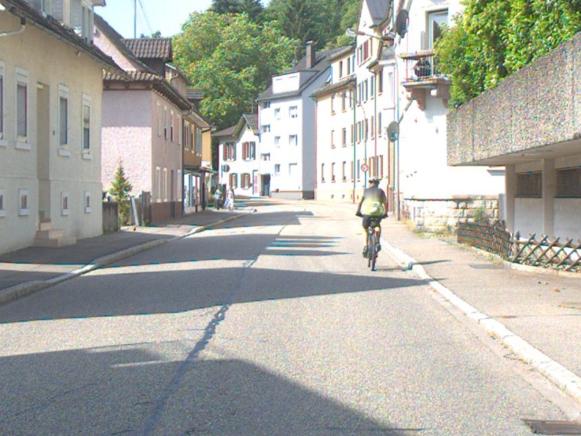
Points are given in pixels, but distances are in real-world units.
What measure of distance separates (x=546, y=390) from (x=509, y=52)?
45.0 feet

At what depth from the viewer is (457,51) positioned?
86.7 ft

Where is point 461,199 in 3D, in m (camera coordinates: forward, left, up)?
(38.63, -5.59, 0.58)

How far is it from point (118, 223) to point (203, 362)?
102ft

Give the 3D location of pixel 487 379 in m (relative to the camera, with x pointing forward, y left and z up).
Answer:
(9.73, -1.62, -1.27)

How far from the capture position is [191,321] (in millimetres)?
13761

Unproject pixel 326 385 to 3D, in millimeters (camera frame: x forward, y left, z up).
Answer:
(9430, -283, -1265)

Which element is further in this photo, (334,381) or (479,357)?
(479,357)

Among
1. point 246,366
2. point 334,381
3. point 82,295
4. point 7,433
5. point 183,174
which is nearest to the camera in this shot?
point 7,433

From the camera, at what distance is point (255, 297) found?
1677 cm

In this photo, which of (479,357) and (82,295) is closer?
(479,357)

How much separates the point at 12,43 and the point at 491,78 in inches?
435

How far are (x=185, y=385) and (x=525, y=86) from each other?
39.3ft

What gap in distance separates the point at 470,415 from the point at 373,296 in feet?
30.2

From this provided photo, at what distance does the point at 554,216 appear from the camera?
25827 mm

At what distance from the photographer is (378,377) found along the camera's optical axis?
9764 mm

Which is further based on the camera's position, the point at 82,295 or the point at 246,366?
the point at 82,295

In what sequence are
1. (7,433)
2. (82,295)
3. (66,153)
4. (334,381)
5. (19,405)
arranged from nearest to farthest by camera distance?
(7,433) < (19,405) < (334,381) < (82,295) < (66,153)

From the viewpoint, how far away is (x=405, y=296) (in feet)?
57.1

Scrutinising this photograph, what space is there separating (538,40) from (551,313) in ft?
22.7

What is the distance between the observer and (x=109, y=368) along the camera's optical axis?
10220 mm

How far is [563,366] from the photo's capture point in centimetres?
999

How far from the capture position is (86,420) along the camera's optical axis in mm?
7890
